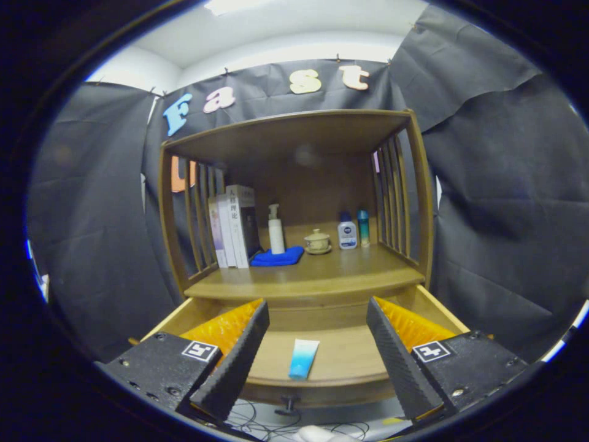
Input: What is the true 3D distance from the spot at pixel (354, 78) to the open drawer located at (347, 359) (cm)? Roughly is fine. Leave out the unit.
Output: 173
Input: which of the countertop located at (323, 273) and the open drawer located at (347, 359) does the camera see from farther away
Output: countertop
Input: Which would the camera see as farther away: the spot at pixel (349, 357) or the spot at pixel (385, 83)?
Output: spot at pixel (385, 83)
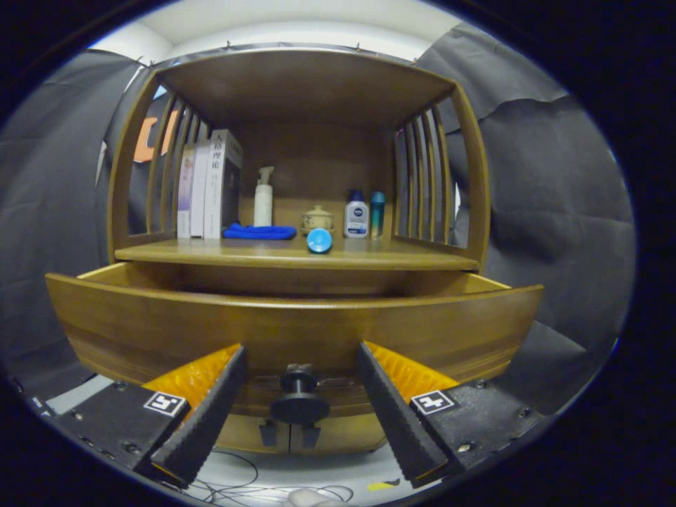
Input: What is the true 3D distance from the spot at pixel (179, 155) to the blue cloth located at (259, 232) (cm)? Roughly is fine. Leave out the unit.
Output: 26
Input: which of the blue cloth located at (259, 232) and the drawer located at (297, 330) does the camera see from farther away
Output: blue cloth
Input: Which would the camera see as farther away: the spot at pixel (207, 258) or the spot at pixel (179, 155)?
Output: spot at pixel (179, 155)
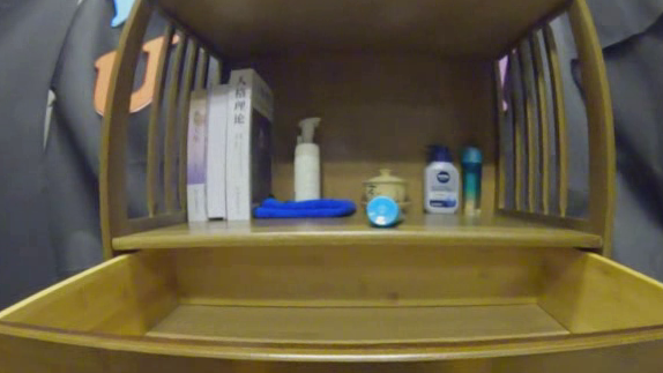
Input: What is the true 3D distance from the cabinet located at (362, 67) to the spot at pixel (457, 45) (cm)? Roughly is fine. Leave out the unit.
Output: 19
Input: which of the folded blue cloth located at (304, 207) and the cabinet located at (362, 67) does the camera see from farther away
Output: cabinet
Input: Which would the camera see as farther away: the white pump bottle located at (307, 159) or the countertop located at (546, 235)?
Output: white pump bottle
